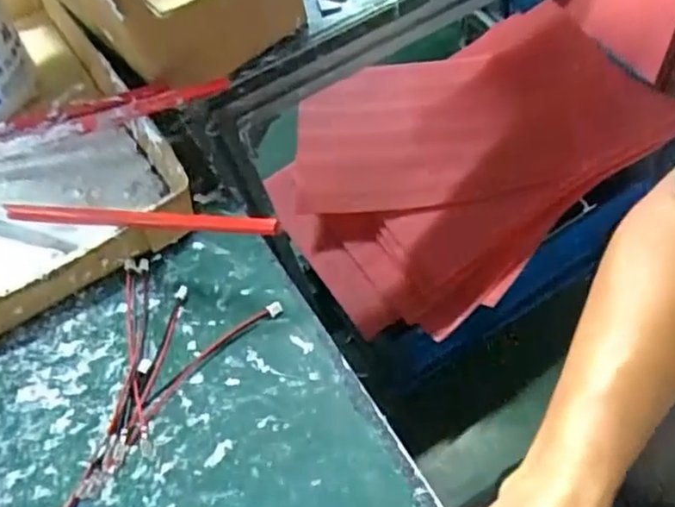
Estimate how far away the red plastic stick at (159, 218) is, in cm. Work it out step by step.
Opposite edges: (5, 211), (280, 228)
Physical size: about 17.2 cm
Size in pixels = sqrt((280 - 5)^2 + (228 - 211)^2) = 276 px
Focal length: about 630 px
Distance from the camera = focal length * physical size / size in pixels = 630 * 17.2 / 276 = 39.3 cm
